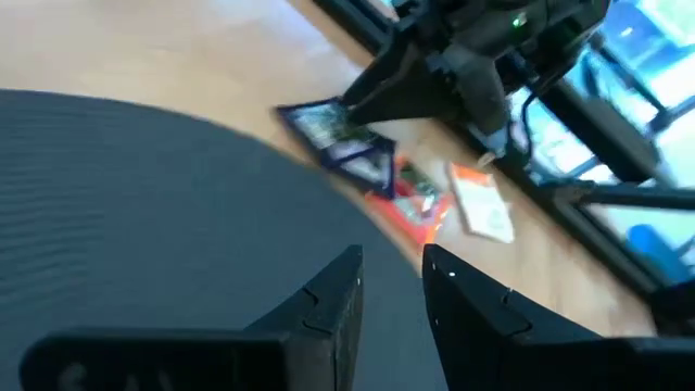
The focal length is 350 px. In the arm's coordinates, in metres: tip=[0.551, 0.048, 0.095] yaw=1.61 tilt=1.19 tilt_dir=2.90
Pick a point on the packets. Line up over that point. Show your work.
Packets: pixel (369, 163)
Spot straight below the gripper: (263, 348)
Error right in the image ≈ 0.057 m
Error up in the image ≈ 0.151 m
Image right, in the arm's axes = (cos(yaw), sin(yaw)) = (cos(1.61), sin(1.61)) = (-0.039, 0.999)
Image up, in the arm's axes = (-sin(yaw), cos(yaw)) = (-0.999, -0.039)
Move = error right × image right + error up × image up = 0.057 × (-0.039, 0.999) + 0.151 × (-0.999, -0.039) = (-0.153, 0.051) m
Goal = tip + move = (0.551, 0.048) + (-0.153, 0.051) = (0.398, 0.099) m
Length of the move = √((-0.153)² + 0.051²) = 0.161 m
Lined up to begin with (within 0.02 m)? 0.161 ≥ 0.02, so no
